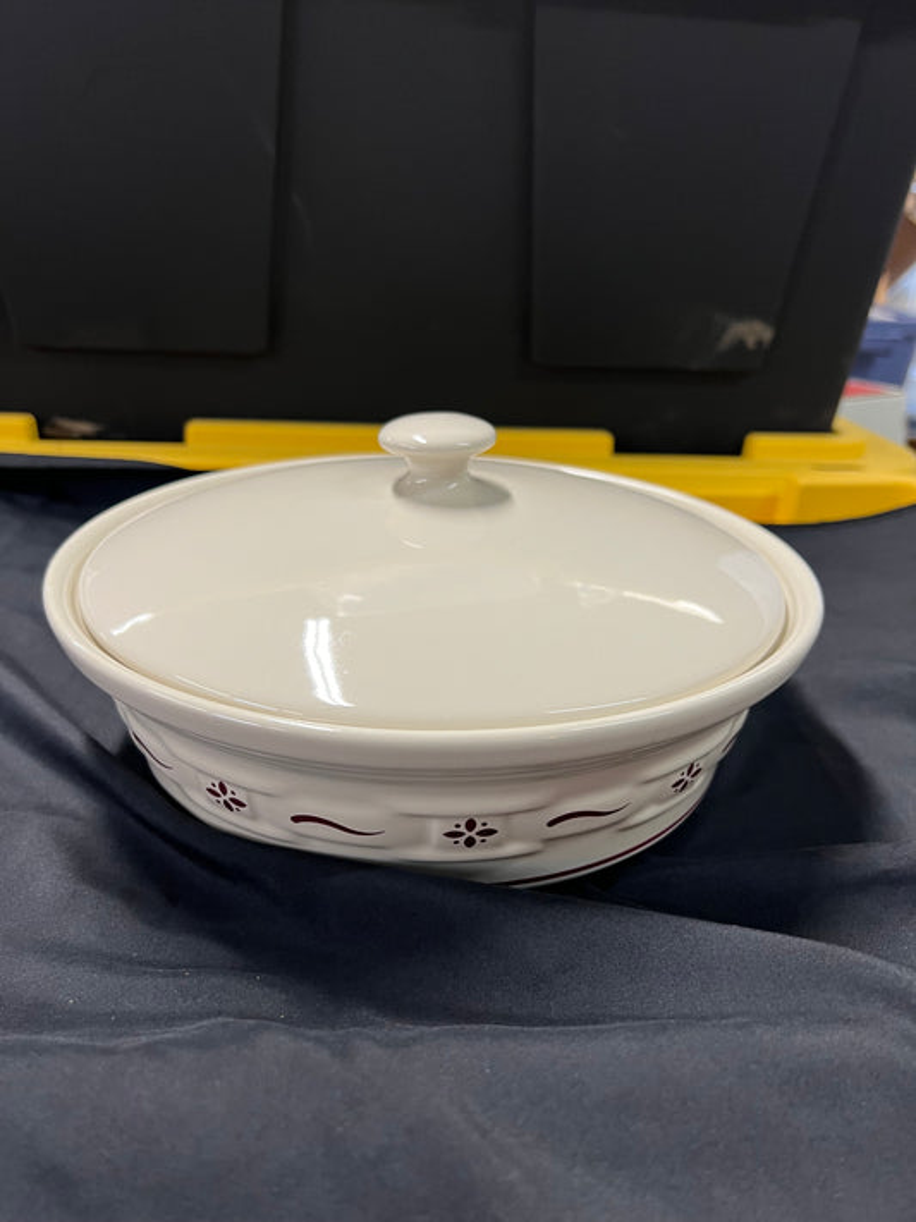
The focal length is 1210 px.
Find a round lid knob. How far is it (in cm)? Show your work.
Location: (442, 458)
Edges: (390, 421), (504, 499)
Size in the image = √((504 − 390)² + (499 − 421)²) = 138 px
Physical size ≈ 5.3 cm
Depth = focal length × physical size / size in the image = 1210 × 5.3 / 138 = 46.5 cm
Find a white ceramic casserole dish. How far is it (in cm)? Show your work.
Location: (430, 653)
Edges: (52, 626), (794, 667)
Size in the image = √((794 − 52)² + (667 − 626)²) = 743 px
Physical size ≈ 25.5 cm
Depth = focal length × physical size / size in the image = 1210 × 25.5 / 743 = 41.5 cm
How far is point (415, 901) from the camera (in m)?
0.418
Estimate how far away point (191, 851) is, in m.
0.460
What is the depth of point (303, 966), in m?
0.413
